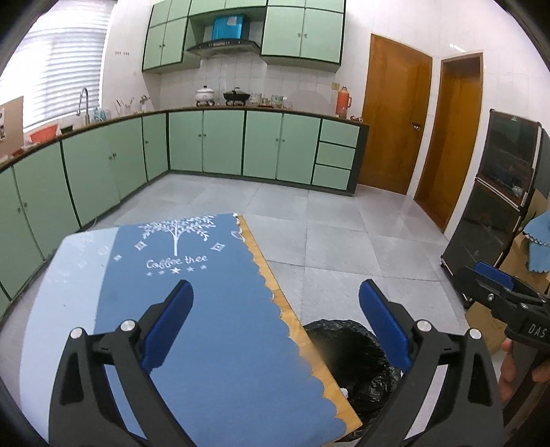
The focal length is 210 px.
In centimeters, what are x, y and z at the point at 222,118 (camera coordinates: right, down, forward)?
(-55.0, -109.1, 189.7)

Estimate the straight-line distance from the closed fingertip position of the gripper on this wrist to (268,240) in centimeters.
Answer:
123.2

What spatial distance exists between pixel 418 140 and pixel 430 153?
0.797 feet

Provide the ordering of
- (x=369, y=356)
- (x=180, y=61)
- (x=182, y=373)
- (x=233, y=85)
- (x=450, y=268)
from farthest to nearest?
(x=233, y=85), (x=180, y=61), (x=450, y=268), (x=369, y=356), (x=182, y=373)

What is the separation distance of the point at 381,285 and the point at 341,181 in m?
1.276

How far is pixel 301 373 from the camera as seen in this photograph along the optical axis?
23.6 centimetres

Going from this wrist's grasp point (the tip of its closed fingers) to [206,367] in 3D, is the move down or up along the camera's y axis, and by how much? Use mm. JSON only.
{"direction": "down", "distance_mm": 156}

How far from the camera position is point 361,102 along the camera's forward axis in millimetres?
2065

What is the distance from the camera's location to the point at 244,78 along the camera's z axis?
6.896 ft

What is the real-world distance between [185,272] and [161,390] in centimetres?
23.3

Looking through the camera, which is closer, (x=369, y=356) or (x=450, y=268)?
(x=369, y=356)

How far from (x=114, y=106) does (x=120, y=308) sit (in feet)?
8.009

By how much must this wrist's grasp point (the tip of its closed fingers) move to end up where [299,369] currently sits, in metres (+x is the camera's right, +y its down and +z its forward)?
(0.031, 0.163, 0.111)

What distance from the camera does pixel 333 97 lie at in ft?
6.895

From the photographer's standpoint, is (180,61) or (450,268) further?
(180,61)

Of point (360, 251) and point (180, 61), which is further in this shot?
point (180, 61)

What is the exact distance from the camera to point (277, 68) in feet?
6.564

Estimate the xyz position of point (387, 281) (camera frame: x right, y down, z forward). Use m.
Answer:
(0.668, 0.335, 1.114)

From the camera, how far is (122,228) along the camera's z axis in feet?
1.491

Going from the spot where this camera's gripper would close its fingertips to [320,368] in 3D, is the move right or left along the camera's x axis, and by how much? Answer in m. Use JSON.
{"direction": "right", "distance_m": 0.064}

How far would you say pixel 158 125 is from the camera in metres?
1.834

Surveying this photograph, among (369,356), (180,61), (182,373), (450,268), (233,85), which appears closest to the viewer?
(182,373)

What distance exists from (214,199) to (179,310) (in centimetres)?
179.8

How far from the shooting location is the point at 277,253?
4.139 feet

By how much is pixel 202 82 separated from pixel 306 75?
4.360ft

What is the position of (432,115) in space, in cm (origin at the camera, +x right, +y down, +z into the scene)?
(197.3, -140.0, 185.7)

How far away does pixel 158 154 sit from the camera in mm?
1986
